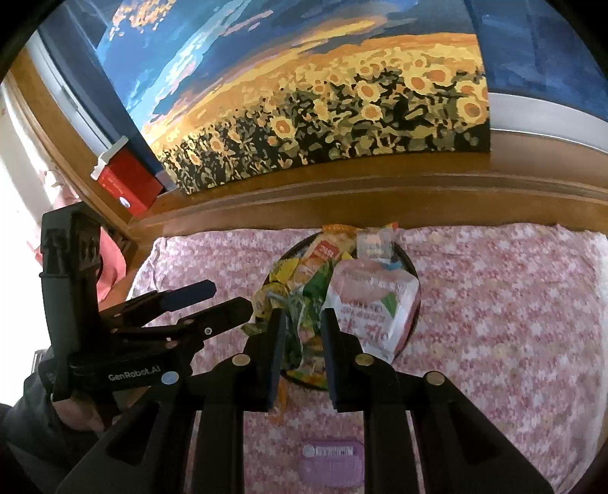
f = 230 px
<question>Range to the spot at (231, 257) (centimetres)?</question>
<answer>34.3 centimeters</answer>
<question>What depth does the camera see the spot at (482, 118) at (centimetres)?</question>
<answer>14.0 centimeters</answer>
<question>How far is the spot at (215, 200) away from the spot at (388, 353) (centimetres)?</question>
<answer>31.0 centimeters</answer>
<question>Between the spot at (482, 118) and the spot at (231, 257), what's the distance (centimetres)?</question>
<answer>36.5 centimeters</answer>
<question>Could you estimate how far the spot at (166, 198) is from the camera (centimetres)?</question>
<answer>48.9 centimeters</answer>
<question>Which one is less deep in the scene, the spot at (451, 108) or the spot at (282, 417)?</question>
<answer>the spot at (451, 108)</answer>
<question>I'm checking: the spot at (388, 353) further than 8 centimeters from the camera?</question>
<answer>yes</answer>
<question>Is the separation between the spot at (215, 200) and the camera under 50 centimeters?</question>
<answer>yes</answer>
